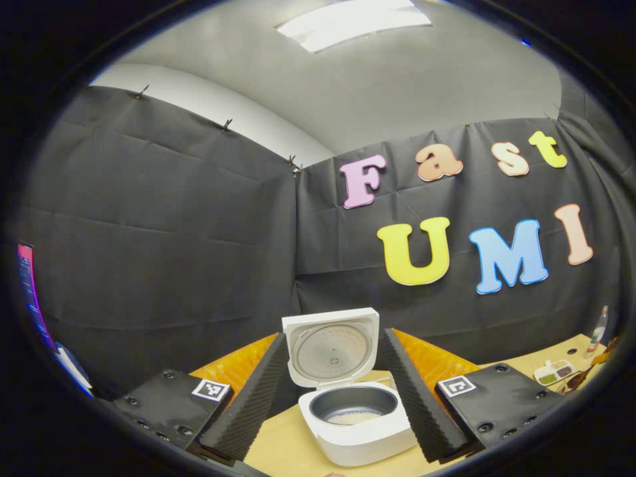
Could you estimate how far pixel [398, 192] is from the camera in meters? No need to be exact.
1.06
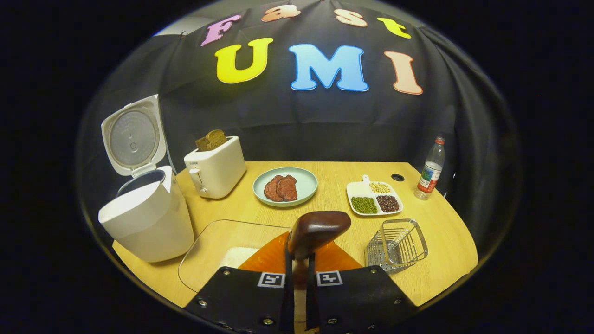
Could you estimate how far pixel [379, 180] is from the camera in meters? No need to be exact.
0.48
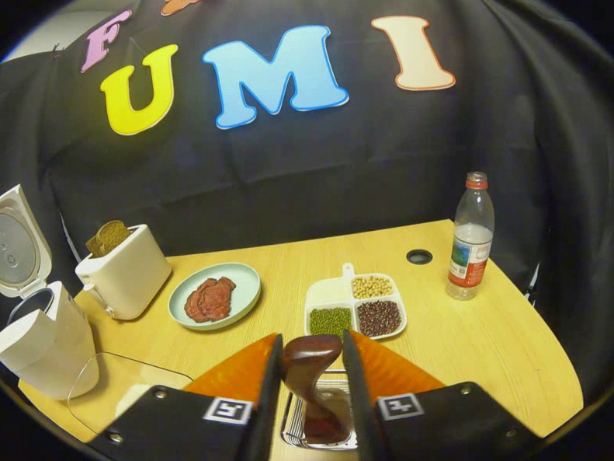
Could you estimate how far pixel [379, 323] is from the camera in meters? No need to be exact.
0.34
